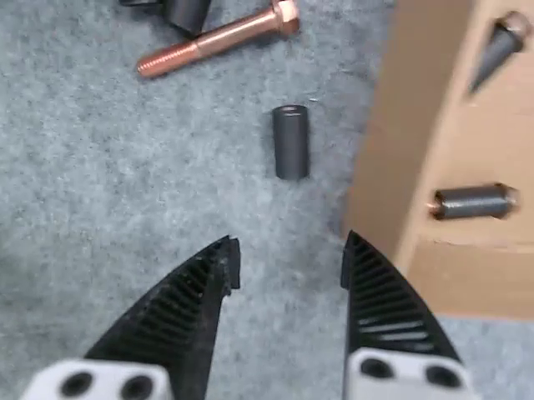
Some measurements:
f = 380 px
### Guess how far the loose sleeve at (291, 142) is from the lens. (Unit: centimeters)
Approx. 18.6 centimeters.

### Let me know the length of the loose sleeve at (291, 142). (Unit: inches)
Approx. 1.5 inches.

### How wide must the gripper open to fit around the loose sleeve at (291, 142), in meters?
Approx. 0.018 meters.

